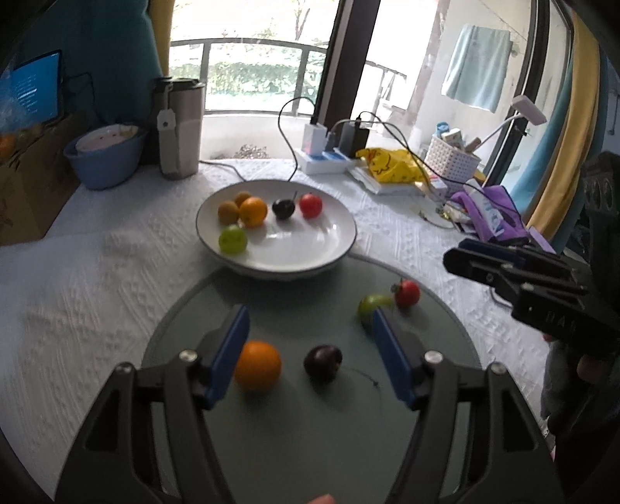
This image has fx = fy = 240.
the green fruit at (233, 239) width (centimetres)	2.8
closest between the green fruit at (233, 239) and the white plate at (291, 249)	green fruit
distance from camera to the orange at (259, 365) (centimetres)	13.6
